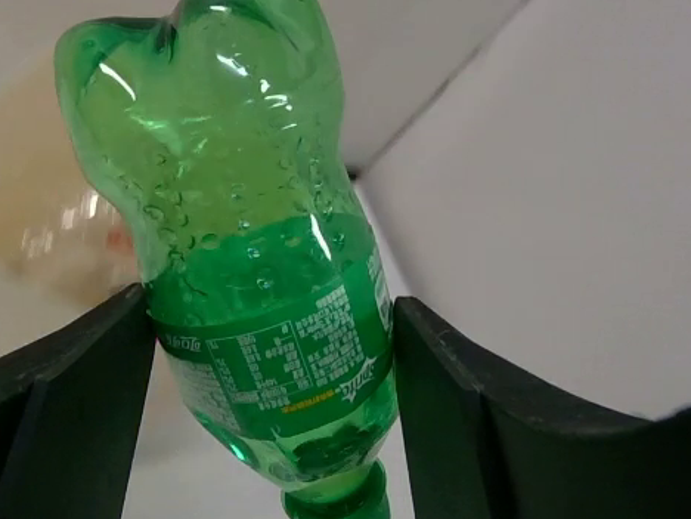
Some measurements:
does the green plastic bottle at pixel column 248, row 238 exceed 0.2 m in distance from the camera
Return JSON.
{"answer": false}
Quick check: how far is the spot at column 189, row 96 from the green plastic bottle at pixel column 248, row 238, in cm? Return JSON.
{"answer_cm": 3.2}
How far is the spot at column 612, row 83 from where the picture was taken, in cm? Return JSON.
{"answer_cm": 66.4}
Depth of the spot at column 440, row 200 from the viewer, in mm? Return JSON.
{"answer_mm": 846}
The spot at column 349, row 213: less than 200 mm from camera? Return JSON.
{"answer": true}
